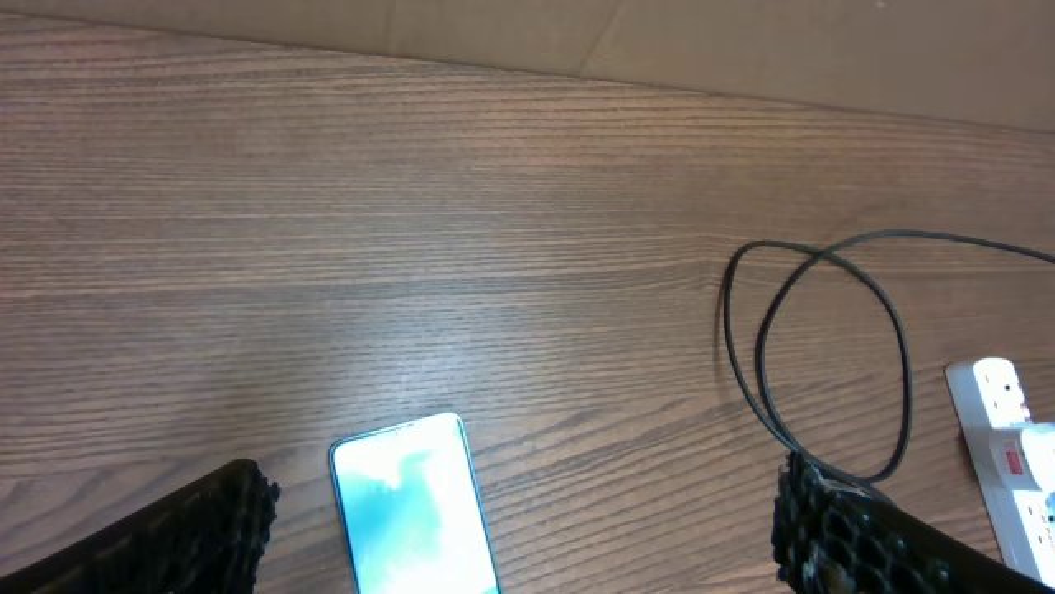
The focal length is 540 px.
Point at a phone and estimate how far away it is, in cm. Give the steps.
Pixel: (404, 480)
Endpoints: (345, 530), (480, 501)
Size in the image = √((480 − 345)² + (530 − 501)²) = 138 px
Physical size ≈ 7.5 cm
Depth = focal length × physical size / size in the image = 540 × 7.5 / 138 = 29.3 cm
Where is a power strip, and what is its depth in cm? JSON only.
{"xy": [983, 380], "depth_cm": 45.7}
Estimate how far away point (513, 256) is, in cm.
36.6
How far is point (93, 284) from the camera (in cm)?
28.3
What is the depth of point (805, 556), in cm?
8.8
